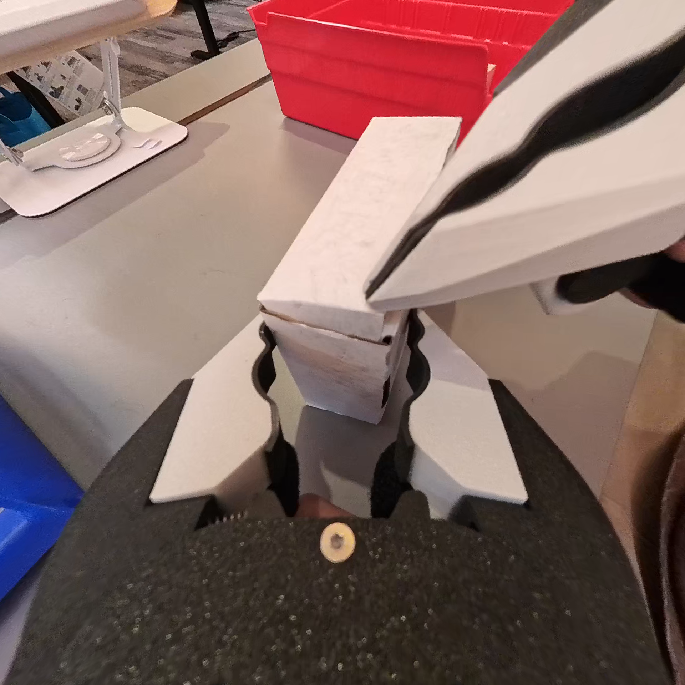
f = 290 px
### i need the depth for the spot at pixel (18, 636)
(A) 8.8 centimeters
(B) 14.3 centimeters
(B)

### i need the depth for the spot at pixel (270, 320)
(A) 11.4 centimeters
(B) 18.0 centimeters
(A)

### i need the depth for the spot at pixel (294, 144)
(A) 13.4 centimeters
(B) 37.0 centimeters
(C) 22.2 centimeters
(B)

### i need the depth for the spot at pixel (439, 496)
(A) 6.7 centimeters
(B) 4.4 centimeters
(A)

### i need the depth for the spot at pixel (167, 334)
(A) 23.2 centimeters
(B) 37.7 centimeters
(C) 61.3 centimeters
(A)

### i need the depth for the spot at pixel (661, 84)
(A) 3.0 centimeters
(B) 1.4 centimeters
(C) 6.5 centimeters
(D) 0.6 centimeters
(C)

